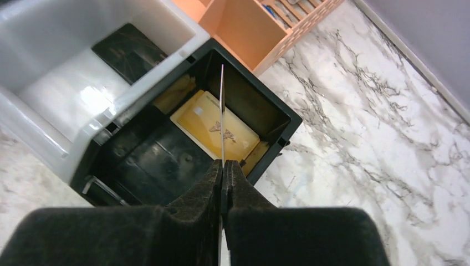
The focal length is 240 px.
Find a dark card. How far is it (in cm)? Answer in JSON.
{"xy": [126, 49], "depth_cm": 27.8}
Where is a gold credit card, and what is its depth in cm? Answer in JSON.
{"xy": [198, 119], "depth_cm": 27.8}
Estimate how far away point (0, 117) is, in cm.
20.1
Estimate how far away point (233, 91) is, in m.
0.258
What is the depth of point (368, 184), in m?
0.327
